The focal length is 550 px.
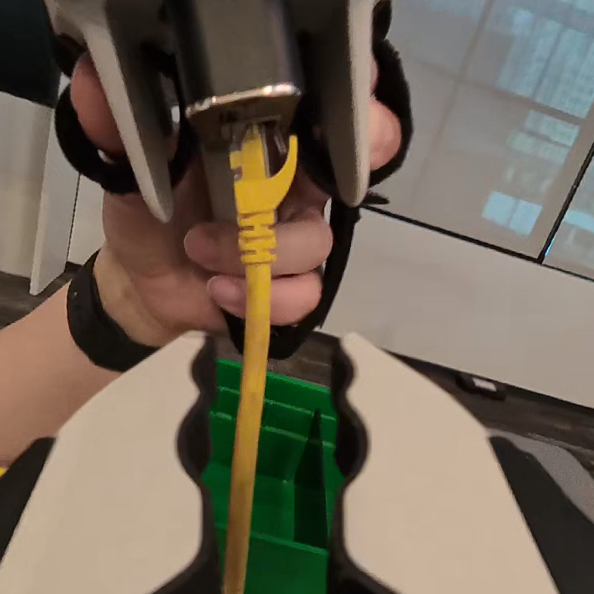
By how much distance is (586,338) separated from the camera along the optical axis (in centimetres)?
320.4

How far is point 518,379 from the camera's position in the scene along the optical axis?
326.0 centimetres

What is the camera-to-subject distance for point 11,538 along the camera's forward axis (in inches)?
2.78

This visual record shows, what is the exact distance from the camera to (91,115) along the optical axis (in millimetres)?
144

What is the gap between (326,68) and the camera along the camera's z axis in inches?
5.40

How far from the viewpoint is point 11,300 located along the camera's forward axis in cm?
241.2

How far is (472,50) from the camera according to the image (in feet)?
9.20

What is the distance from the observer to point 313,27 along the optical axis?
13.6 cm
